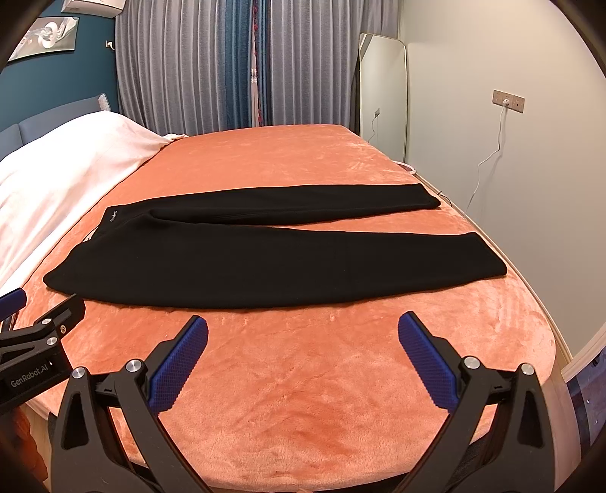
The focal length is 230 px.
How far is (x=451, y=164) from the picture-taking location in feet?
4.605

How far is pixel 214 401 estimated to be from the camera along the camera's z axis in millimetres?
174

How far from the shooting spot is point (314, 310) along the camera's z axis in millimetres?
271

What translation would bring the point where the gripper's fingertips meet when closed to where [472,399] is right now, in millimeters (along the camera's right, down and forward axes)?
(52, 11, -83)

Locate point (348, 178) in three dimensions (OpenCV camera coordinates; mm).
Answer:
(130, -190, 618)

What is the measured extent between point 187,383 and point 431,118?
6.999ft

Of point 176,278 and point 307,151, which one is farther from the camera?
point 307,151

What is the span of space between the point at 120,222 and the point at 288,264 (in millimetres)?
356

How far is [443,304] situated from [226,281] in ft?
0.946

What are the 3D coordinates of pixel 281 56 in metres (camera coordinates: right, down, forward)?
(-0.165, -1.574, 1.452)

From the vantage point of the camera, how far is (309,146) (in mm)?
932

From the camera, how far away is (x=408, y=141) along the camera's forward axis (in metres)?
1.915

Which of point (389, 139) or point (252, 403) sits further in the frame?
point (389, 139)

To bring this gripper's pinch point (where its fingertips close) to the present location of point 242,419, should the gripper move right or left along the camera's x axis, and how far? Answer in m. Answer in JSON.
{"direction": "left", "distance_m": 0.053}

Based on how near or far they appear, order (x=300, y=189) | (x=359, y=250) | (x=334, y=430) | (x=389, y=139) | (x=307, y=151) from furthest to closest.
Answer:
(x=389, y=139)
(x=307, y=151)
(x=300, y=189)
(x=359, y=250)
(x=334, y=430)

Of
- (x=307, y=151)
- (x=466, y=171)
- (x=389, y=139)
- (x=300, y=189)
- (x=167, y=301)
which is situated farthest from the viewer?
(x=389, y=139)

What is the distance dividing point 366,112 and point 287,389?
3181 mm

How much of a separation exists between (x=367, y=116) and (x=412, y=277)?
2.971 metres

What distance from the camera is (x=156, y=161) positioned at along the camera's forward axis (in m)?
0.941

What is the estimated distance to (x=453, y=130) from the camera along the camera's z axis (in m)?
1.278

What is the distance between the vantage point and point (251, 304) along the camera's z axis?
268 mm

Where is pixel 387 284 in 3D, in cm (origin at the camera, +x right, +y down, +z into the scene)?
(11.1, 4.7, 28.6)

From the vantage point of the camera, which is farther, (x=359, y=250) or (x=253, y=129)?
(x=253, y=129)

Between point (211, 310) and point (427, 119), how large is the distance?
6.845ft

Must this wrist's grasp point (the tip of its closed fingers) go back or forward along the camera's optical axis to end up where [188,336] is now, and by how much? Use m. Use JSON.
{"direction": "back", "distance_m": 0.038}

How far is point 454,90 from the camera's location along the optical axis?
1115 mm

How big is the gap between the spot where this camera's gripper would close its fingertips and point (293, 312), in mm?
146
